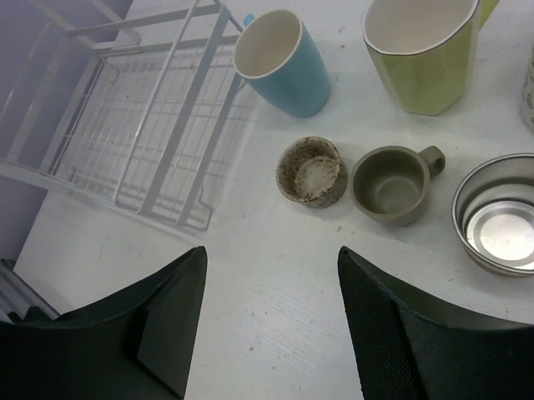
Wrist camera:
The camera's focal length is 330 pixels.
how far forward must the claw go to be level with the small grey-brown ceramic cup at 390,182
(in cm)
Around 14 centimetres
aim check on the light blue cup at 279,79, tolerance 2.4 centimetres
No
does the gripper need to shift left to line up with the small grey-brown ceramic cup at 390,182
No
